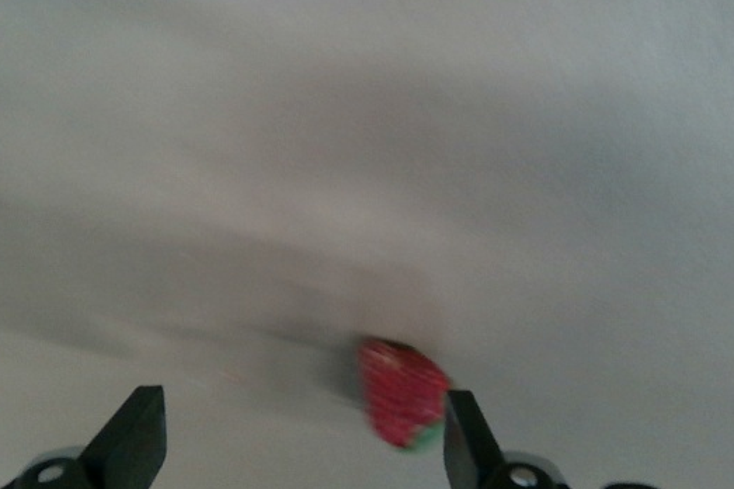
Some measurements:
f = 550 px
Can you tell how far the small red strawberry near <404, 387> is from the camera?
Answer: 18.3 centimeters
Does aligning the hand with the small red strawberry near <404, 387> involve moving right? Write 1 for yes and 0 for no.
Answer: 1
